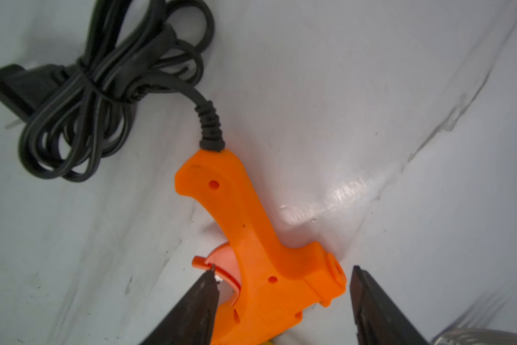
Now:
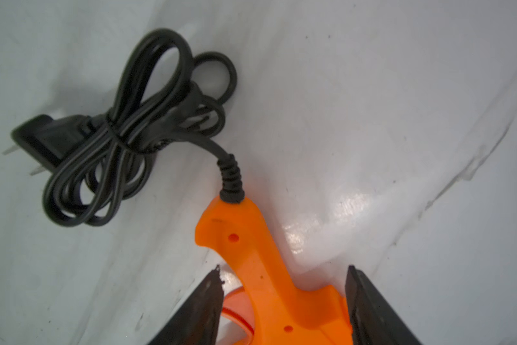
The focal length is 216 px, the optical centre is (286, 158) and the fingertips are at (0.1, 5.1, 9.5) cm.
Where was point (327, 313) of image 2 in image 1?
[311, 265]
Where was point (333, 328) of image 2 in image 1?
[317, 279]
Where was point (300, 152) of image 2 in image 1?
[281, 104]
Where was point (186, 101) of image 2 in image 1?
[159, 37]
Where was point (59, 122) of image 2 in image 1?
[31, 70]
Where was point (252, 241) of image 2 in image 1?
[232, 189]
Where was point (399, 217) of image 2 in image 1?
[382, 171]
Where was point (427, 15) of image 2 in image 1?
out of view
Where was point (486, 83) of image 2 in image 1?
[467, 27]
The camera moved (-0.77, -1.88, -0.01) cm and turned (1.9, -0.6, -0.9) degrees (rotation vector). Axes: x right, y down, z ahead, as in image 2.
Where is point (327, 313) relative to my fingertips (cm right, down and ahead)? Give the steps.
In image 1: (311, 265)
Lens distortion: small
Without the rotation = (311, 265) rotated by (-1.9, 0.6, 0.9) degrees = (312, 275)
Disparity in y = 275 − 313 = -38 px
Pixels from centre = 275 − 158 = 117 px
Depth = (focal length × move down − pixels from centre × move ahead) ÷ disparity = (216 × (-1.88) − 117 × (-0.01)) ÷ (-38) = (-406.08 − (-1.17)) ÷ (-38) = -404.91 ÷ (-38) = 10.7 cm
Right of the camera ≈ 2.0 cm
Down from the camera ≈ 7.1 cm
From the fingertips = (right, down, depth) − fingertips = (2.0, 7.1, 10.7) − (0.1, 5.1, 9.5) = (1.9, 2.0, 1.2) cm
Between the fingers? no
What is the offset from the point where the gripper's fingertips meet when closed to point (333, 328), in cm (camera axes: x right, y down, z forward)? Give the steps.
In image 1: (317, 279)
Lens distortion: small, but non-square pixels can throw off triangulation
Estimated depth ≈ 11.0 cm
Right of the camera ≈ 2.4 cm
Down from the camera ≈ 8.0 cm
From the fingertips = (right, down, depth) − fingertips = (2.4, 8.0, 11.0) − (0.1, 5.1, 9.5) = (2.3, 2.9, 1.5) cm
Between the fingers? no
